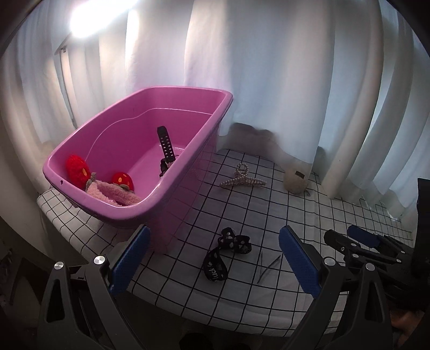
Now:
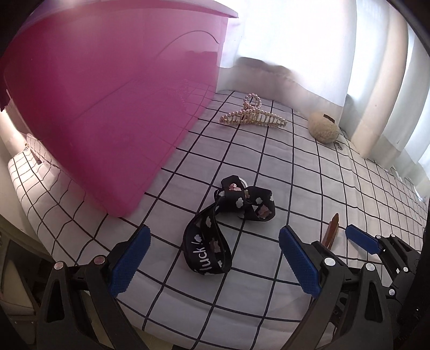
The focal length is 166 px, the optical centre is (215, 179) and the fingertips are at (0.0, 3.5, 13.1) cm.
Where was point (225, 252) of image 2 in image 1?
[224, 270]
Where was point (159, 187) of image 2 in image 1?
[185, 235]
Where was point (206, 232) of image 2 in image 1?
[214, 260]
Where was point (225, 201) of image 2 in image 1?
[224, 243]
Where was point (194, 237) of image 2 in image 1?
[208, 263]
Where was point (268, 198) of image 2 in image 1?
[247, 241]
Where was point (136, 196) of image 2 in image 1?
[172, 241]
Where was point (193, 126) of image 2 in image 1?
[202, 189]
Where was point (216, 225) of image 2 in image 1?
[219, 256]
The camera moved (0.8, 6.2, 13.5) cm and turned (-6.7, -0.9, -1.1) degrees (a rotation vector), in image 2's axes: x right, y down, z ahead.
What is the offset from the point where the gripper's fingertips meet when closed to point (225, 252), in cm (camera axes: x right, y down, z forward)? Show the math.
Same point in image 1: (224, 270)
Lens distortion: too large to triangulate
Estimated depth ≈ 12.9 cm
Right of the camera ≈ 0.8 cm
Down from the camera ≈ 6.1 cm
Offset = (right, down, depth) - fingertips = (0.8, 6.1, 12.9) - (0.0, 3.5, 13.1) = (0.8, 2.6, -0.2) cm
Between the fingers? no
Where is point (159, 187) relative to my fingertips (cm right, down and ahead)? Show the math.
Same point in image 1: (185, 235)
Lens distortion: small
Corrected for the turn = (185, 235) rotated by (6.7, 0.9, 1.1) degrees = (188, 213)
Disparity in x = 188 - 159 = 29 px
Pixels from centre = 188 - 215 = -27 px
Depth = (focal length × move right - pixels from centre × move ahead) / disparity = (166 × 0.8 - (-27) × 13.5) / 29 = (132.8 - (-364.5)) / 29 = 497.3 / 29 = 17.1 cm
Right of the camera ≈ -6.0 cm
Down from the camera ≈ 0.9 cm
Offset = (right, down, depth) - fingertips = (-6.0, 0.9, 17.1) - (0.0, 3.5, 13.1) = (-6.0, -2.6, 4.0) cm
Between the fingers? no
